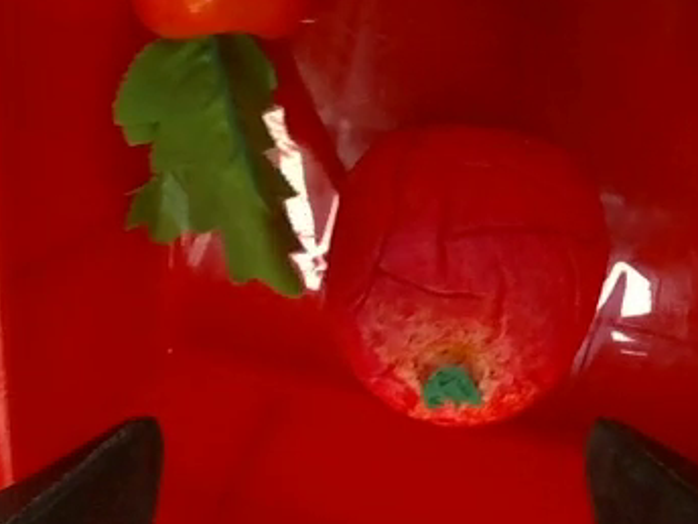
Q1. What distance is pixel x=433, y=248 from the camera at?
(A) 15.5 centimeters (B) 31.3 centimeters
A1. A

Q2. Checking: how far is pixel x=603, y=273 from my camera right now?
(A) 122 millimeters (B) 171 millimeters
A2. B

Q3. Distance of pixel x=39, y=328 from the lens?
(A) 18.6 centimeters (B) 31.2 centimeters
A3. A

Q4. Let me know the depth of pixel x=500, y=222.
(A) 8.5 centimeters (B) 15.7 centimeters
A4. B

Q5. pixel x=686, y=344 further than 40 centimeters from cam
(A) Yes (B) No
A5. B

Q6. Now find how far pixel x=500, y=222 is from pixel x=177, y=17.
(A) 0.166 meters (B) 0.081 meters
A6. B

